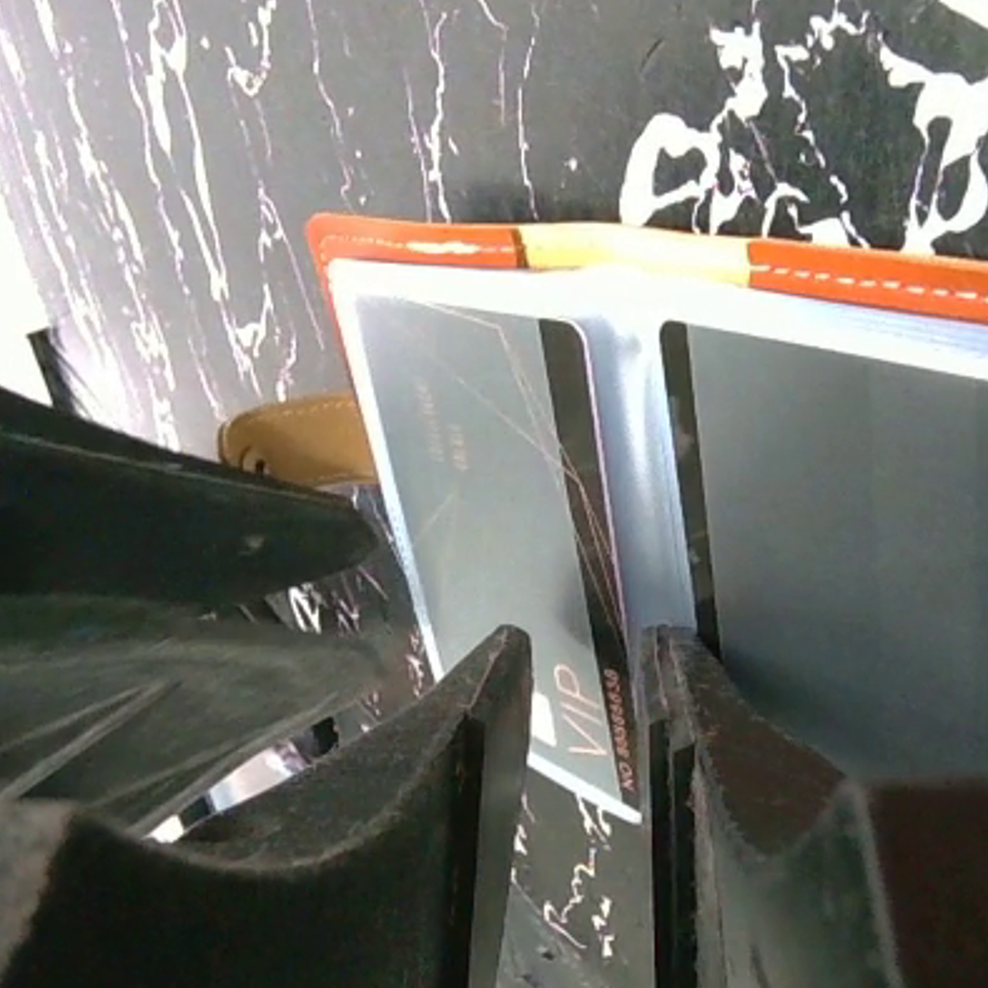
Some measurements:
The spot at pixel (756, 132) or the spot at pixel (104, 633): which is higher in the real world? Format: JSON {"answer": "spot at pixel (104, 633)"}
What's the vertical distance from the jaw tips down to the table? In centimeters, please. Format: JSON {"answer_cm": 1.9}
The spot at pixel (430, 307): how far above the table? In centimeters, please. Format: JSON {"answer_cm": 1.8}
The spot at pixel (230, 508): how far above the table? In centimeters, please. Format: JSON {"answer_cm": 4.3}
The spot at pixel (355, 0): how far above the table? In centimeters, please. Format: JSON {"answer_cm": 0.0}
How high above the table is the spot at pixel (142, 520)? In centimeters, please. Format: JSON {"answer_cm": 5.8}
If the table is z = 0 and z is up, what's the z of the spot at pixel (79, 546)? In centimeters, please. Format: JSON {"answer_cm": 6.9}
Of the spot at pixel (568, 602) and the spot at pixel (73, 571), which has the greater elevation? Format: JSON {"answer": "spot at pixel (73, 571)"}
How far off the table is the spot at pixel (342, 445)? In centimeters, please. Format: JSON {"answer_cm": 1.8}
